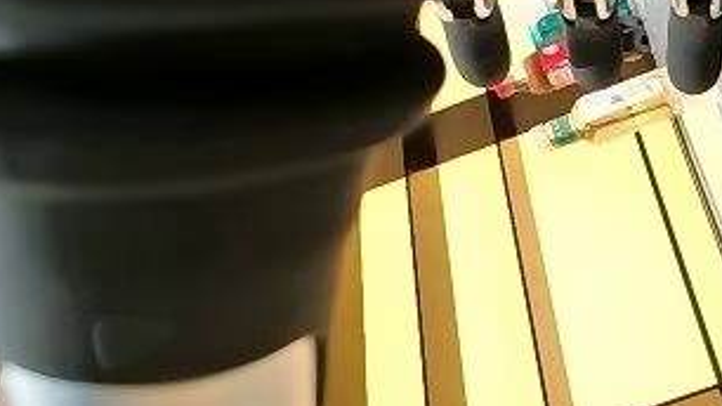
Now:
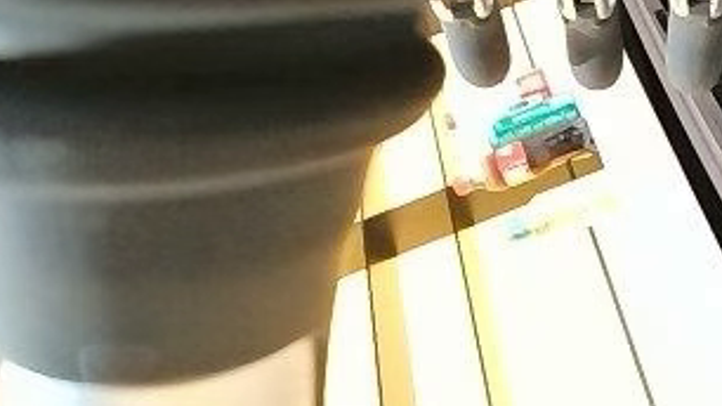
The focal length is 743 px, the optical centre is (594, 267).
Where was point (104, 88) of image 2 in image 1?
on the gripper
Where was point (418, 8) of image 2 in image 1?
on the gripper
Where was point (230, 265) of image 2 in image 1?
on the gripper
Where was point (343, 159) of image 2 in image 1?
on the gripper
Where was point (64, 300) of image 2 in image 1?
on the gripper
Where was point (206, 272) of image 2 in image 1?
on the gripper
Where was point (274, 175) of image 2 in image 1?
on the gripper
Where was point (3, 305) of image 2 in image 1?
on the gripper
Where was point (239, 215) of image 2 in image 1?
on the gripper
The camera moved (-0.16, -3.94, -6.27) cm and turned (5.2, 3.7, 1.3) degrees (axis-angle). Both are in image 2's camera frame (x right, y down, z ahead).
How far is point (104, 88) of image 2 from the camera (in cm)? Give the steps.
In image 1: it moves with the camera, so can't triangulate
Depth ≈ 5.3 cm
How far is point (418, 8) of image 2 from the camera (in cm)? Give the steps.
In image 1: it moves with the camera, so can't triangulate
Depth ≈ 6.7 cm
